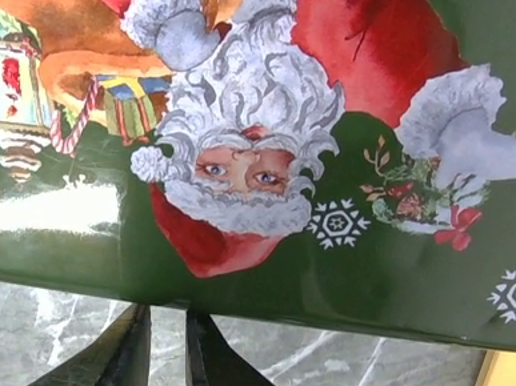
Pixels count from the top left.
The distance from the fingertips to the tin lid near (188, 107) is 2.7in.
